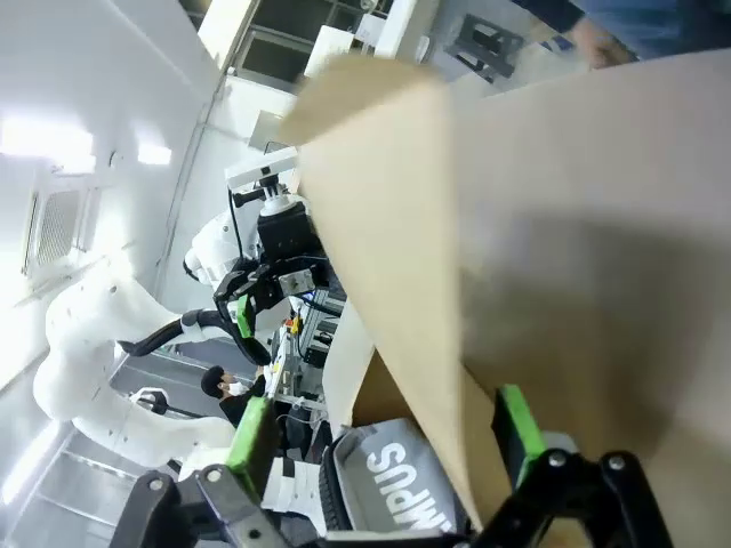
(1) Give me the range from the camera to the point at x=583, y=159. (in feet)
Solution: Roughly 0.9 ft
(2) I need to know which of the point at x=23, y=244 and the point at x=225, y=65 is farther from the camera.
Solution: The point at x=225, y=65
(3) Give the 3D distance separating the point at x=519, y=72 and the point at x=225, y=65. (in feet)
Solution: Roughly 14.4 ft
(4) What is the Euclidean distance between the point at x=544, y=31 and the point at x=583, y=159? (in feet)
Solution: Roughly 6.2 ft
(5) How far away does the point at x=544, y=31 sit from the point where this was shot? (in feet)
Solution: Roughly 5.3 ft
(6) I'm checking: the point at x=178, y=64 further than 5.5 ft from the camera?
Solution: Yes
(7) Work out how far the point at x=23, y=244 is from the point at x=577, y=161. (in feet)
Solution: Roughly 9.2 ft
